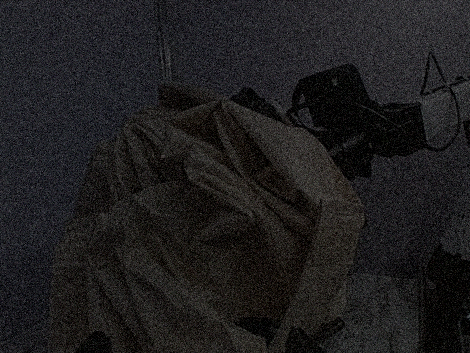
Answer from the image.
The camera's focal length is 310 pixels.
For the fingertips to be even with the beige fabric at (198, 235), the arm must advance 81 mm.
